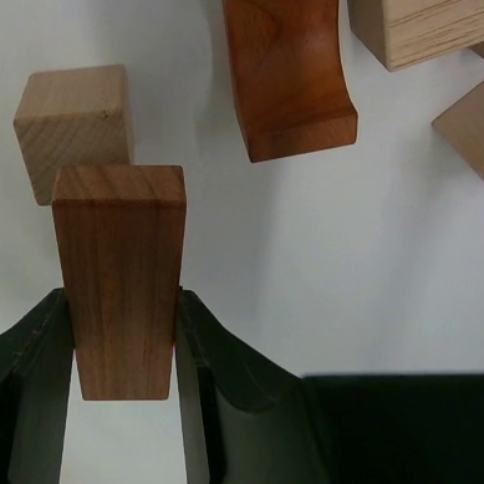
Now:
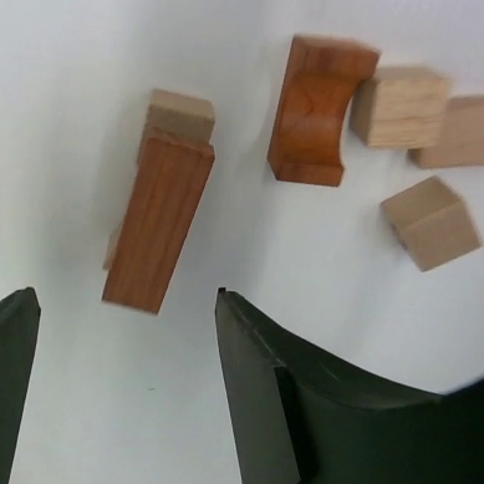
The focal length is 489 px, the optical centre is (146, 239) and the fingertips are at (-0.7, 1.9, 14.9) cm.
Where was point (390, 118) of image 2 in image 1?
[418, 10]
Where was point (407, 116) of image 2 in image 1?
out of view
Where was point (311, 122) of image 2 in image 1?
[284, 50]
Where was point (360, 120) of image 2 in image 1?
[366, 23]
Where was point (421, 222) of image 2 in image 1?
out of view
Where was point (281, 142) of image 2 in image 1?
[243, 99]
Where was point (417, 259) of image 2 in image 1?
out of view
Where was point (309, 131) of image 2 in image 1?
[284, 66]
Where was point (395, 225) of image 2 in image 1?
[461, 154]
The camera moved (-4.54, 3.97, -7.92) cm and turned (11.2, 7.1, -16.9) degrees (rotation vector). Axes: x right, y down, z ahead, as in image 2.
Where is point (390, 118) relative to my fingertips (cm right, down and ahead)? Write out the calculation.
Same point in image 1: (418, 10)
Lens distortion: small
Without the rotation = (418, 10) rotated by (-11.2, -7.1, 16.9) degrees = (367, 196)
Disparity in y = 196 - 118 = 78 px
Pixels from centre = 196 - 239 = -43 px
Depth = (focal length · move down - pixels from centre · move ahead) / disparity = (489 · 3.97 - (-43) · (-7.92)) / 78 = (1941.33 - 340.56) / 78 = 1600.77 / 78 = 20.5 cm
Right of the camera = (x - centre x) · depth / focal length = (390 - 146) · 20.5 / 489 = 10.2 cm
Down from the camera = (y - centre y) · depth / focal length = (118 - 239) · 20.5 / 489 = -5.1 cm
Offset = (right, down, depth) - fingertips = (10.2, -5.1, 20.5) - (-0.7, 1.9, 14.9) = (10.9, -7.0, 5.6) cm
Would closing now pinch that exact spot? no
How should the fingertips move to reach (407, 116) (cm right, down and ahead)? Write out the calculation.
Same point in image 1: out of view, so can't triangulate
Depth ≈ 20.3 cm
Right of the camera ≈ 11.0 cm
Down from the camera ≈ -5.2 cm
Offset = (right, down, depth) - fingertips = (11.0, -5.2, 20.3) - (-0.7, 1.9, 14.9) = (11.7, -7.1, 5.4) cm
Would closing now pinch that exact spot? no
